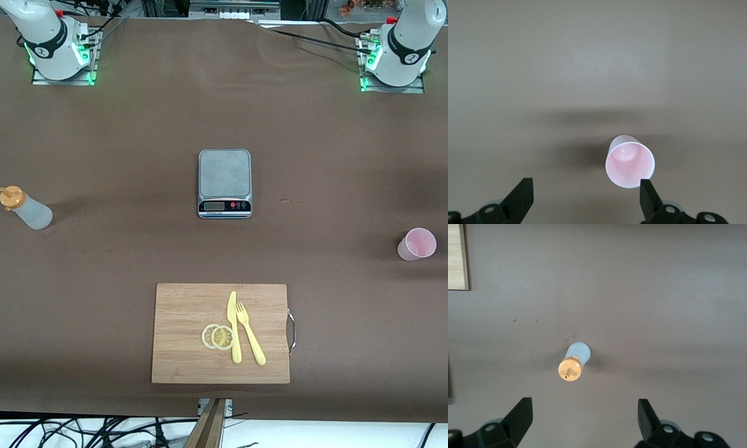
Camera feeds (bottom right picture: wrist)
The sideways correction needed to align the end effector with the bottle at pixel (574, 363) is 0.043 m to the left.
For the fingertips to be even with the bottle at pixel (574, 363), the arm must advance 0.243 m.
